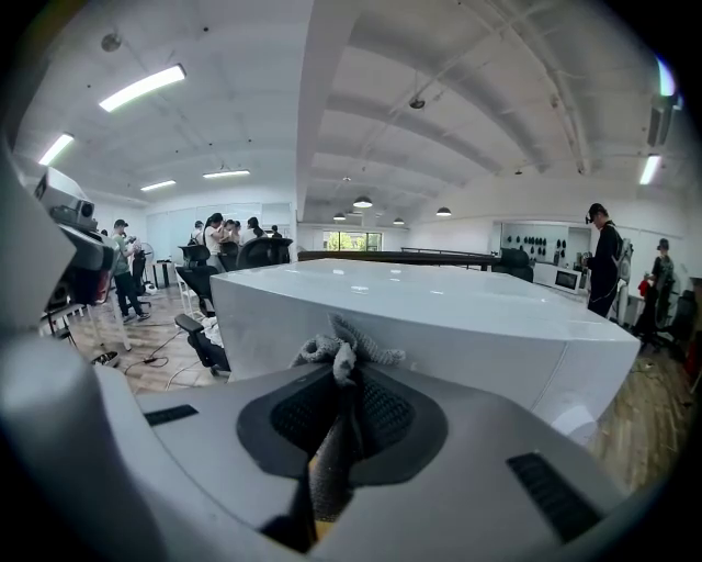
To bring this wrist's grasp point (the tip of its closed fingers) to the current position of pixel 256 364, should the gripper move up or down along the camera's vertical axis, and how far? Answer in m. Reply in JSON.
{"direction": "down", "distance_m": 0.054}

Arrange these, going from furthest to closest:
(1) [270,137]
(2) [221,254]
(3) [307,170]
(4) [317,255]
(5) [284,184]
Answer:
(5) [284,184]
(1) [270,137]
(3) [307,170]
(2) [221,254]
(4) [317,255]

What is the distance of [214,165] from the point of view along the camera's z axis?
326.7 centimetres

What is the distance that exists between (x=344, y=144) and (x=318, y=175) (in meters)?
1.466

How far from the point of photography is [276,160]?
3.759m

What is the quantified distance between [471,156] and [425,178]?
1.689 meters

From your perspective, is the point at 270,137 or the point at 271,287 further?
the point at 270,137

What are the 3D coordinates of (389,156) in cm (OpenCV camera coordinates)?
(107.0, -330.5, 377.0)

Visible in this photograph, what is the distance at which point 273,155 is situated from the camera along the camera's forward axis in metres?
3.542

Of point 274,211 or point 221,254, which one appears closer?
point 221,254

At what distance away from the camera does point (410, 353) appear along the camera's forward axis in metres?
0.102

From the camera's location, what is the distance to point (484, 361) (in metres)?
0.079

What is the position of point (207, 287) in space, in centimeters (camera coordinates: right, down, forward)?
(-134.4, 6.2, 129.8)

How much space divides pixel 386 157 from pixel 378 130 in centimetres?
106.4

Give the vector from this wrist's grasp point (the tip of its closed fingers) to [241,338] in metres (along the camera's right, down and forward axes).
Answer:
(-0.130, 0.021, 0.077)

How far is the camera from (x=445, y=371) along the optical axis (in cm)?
9.1

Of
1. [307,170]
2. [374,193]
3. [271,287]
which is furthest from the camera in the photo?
[374,193]

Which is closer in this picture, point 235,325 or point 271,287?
point 271,287

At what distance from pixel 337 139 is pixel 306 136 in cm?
263.8

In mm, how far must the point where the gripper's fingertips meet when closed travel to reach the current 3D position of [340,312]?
34

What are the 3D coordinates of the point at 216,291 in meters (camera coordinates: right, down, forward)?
(-0.182, 0.015, 0.192)

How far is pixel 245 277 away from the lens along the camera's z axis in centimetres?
18.4

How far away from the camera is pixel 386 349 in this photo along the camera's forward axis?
4.05 inches

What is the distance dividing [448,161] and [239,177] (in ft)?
19.400

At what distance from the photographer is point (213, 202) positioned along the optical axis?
397.5 cm

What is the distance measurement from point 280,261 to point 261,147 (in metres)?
4.397

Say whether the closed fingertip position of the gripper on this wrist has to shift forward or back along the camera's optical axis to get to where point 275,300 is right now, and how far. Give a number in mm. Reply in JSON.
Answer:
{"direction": "forward", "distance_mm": 34}
